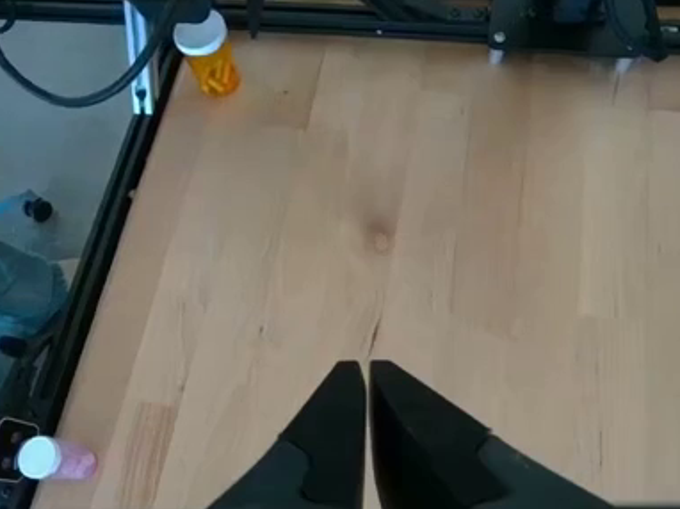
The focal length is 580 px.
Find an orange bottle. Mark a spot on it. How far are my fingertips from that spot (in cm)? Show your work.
Where the fingertips would meet: pixel (372, 386), depth ≈ 10.9 cm
Orange bottle: pixel (200, 41), depth ≈ 48.8 cm
Forward = object depth − fingertip depth = 48.8 − 10.9 = 37.9 cm
Right of the fingertips ≈ -10.9 cm
Down from the fingertips ≈ -22.8 cm
Straight-line distance = √(forward² + right² + down²) = √(37.9² + (-10.9)² + (-22.8)²) = 45.6 cm
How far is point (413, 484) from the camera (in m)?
0.08
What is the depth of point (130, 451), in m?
0.44
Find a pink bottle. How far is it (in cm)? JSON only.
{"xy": [50, 458], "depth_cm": 37.9}
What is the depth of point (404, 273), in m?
0.46
